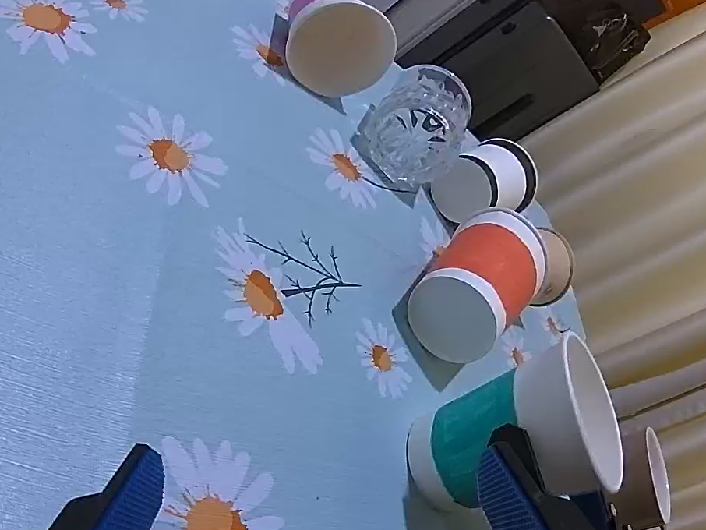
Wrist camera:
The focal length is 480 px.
Getting the pink-rimmed cup near x=340, y=45 to the beige mug means moving it which way on screen, right or left?
=> Right.
To get the pink-rimmed cup near x=340, y=45 over to the orange-banded cup near x=478, y=284, would it have to go right or left in the image?
=> Right.
quick one: in the image, would the pink-rimmed cup near x=340, y=45 go down or up to get to the orange-banded cup near x=478, y=284?
=> Down.
Is the orange-banded cup near x=478, y=284 narrow enough to fit in the gripper, which opens to 9.9 cm?
=> Yep.
To land on the black-and-white cup near x=496, y=175, should the pink-rimmed cup near x=340, y=45 move up or down on screen?
=> Down.
